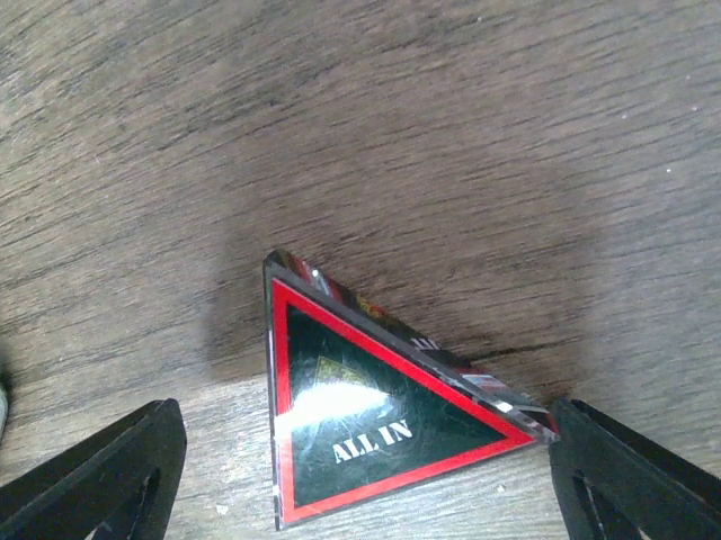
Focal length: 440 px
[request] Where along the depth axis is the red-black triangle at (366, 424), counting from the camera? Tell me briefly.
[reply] 91 millimetres or so.
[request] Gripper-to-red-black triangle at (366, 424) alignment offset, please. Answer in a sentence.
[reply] Jog 0 millimetres right and 4 millimetres up.
